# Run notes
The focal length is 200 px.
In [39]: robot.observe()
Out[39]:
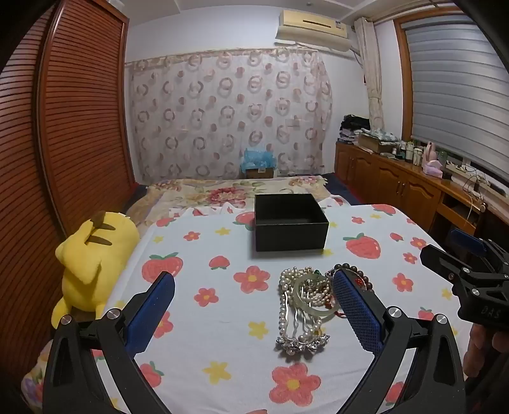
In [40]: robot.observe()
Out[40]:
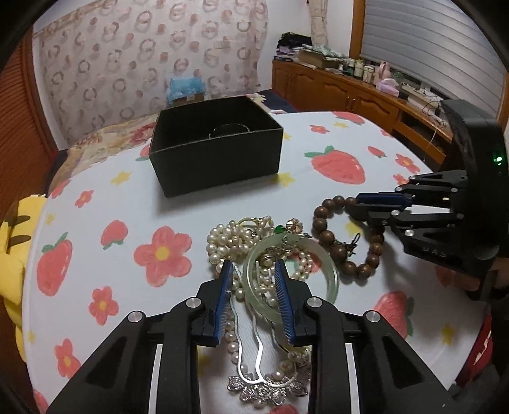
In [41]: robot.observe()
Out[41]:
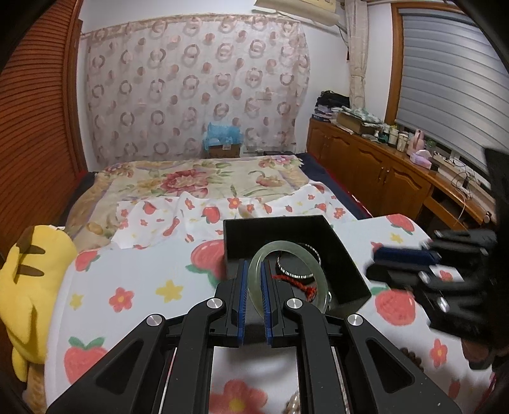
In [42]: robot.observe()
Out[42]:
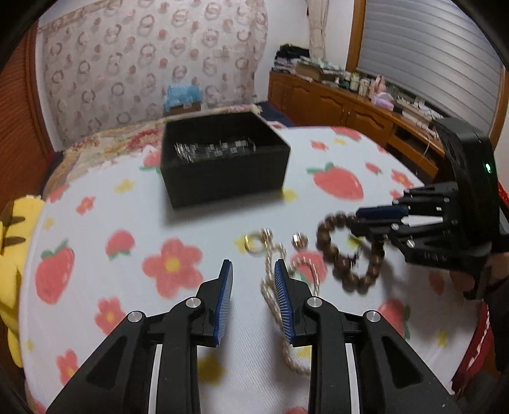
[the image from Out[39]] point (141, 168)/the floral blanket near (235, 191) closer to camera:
the floral blanket near (235, 191)
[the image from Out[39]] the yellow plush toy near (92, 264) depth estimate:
1.3 ft
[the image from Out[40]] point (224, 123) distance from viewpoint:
0.9 ft
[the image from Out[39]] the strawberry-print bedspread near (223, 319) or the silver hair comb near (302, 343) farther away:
the strawberry-print bedspread
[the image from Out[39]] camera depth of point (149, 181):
7.0 ft
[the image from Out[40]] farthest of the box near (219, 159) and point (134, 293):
the box near (219, 159)
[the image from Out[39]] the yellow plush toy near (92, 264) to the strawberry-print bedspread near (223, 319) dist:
1.4 ft
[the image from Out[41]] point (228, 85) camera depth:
5.2 ft
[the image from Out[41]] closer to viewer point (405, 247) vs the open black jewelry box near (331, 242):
the open black jewelry box near (331, 242)
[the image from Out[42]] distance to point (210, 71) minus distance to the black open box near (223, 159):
4.5 ft
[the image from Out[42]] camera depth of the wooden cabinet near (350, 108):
3.8 ft
